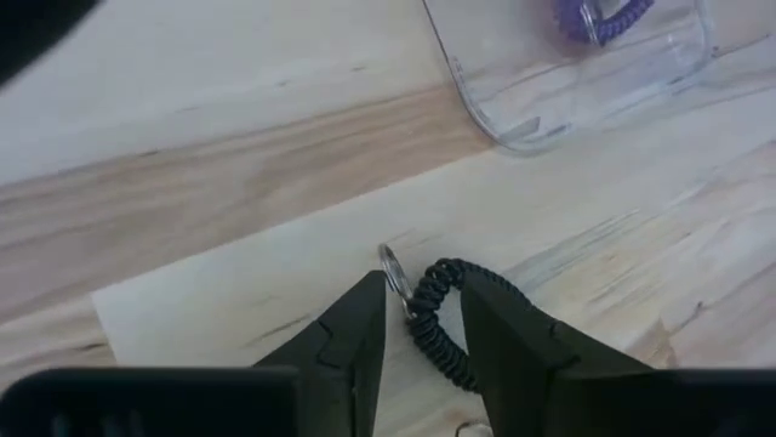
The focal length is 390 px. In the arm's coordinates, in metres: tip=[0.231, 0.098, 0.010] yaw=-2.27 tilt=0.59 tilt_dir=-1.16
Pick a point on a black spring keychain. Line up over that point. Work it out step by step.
Black spring keychain: at (432, 318)
Going straight down, the gripper lands at: (396, 291)
Gap right in the picture ≈ 0.011 m
Gap up in the picture ≈ -0.009 m
Picture right, in the arm's axes = (cos(yaw), sin(yaw)) = (cos(-2.27), sin(-2.27)) = (-0.644, -0.765)
Picture up, in the arm's axes = (-sin(yaw), cos(yaw)) = (0.765, -0.644)
Move = gap right × picture right + gap up × picture up = 0.011 × (-0.644, -0.765) + (-0.009) × (0.765, -0.644) = (-0.014, -0.003) m
Target = tip + move = (0.231, 0.098) + (-0.014, -0.003) = (0.217, 0.095) m
Length of the move = √((-0.014)² + (-0.003)²) = 0.014 m
Lined up to begin with (within 0.02 m)? 0.014 < 0.02, so yes
